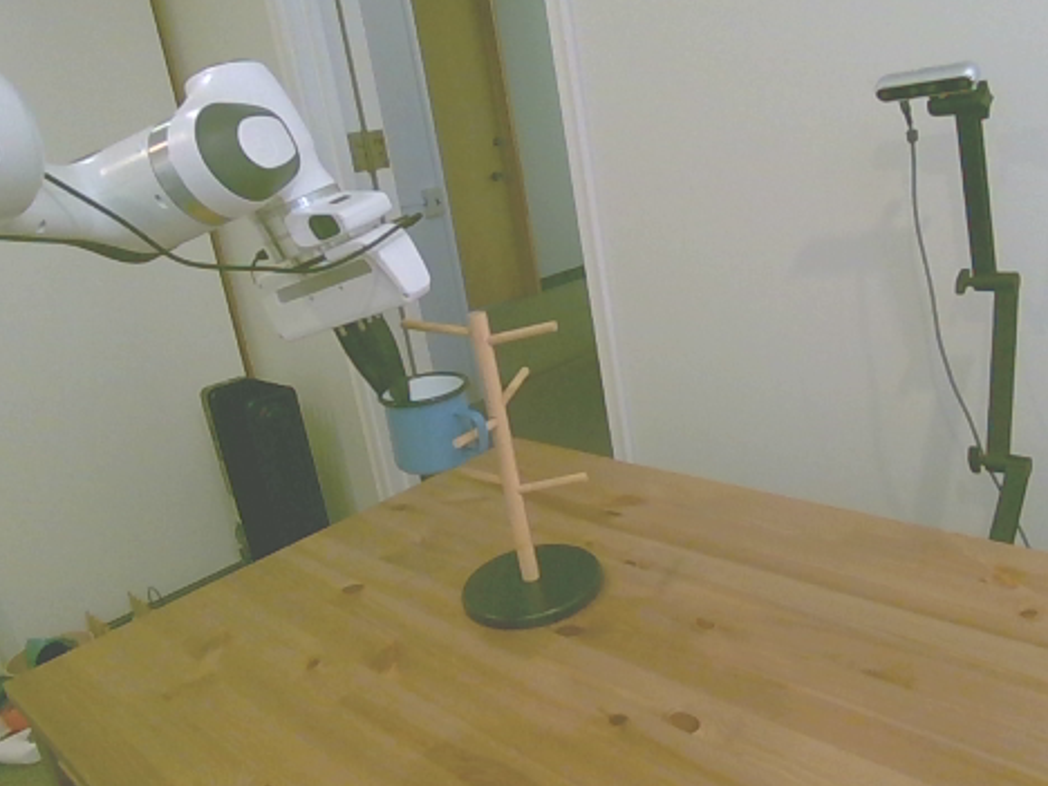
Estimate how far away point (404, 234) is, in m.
0.825
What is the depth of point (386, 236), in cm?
80.8
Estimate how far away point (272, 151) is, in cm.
74.5
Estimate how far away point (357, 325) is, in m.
0.865
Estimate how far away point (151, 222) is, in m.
0.728
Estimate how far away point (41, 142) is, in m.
0.544
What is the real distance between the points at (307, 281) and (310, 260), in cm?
3.6
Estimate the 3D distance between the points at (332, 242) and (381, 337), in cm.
11.1
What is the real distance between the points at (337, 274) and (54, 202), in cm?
23.1
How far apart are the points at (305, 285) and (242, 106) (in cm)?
19.1
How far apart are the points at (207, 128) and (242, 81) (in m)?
0.095
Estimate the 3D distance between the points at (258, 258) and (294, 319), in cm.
7.1
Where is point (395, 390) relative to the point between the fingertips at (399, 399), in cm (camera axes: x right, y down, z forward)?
0.0, -1.0, -1.6
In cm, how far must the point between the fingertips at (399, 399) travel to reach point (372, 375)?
3.8
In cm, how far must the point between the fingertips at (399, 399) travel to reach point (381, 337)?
7.1
